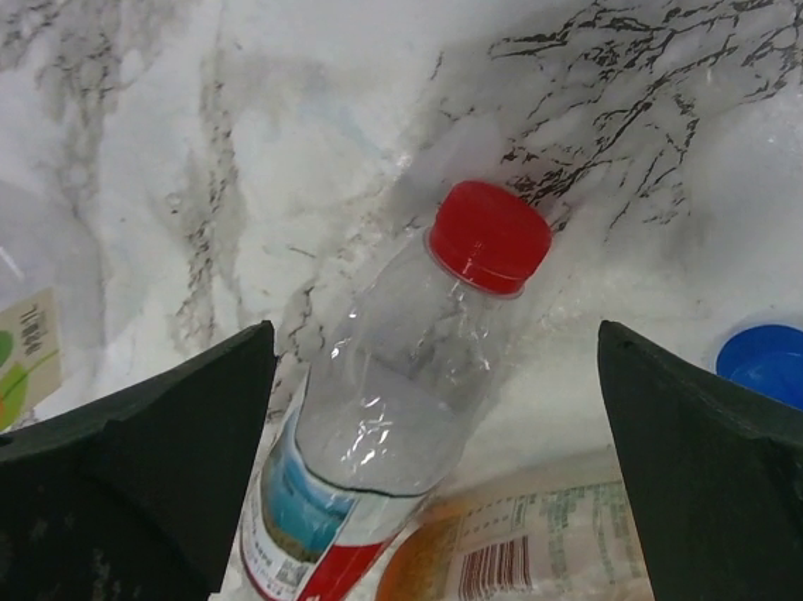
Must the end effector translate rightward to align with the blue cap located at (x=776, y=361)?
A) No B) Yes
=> B)
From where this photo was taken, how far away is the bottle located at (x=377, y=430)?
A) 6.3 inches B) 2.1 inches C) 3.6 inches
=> A)
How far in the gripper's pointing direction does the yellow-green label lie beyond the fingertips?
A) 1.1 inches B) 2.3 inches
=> A)
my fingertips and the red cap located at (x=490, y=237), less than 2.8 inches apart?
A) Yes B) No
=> A)
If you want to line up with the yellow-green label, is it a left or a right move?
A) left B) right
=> A)
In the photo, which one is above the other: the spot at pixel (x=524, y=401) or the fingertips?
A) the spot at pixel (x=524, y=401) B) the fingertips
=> B)
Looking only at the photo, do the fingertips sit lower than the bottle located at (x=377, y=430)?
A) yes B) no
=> B)
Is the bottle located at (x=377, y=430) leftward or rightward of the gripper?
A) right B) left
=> B)
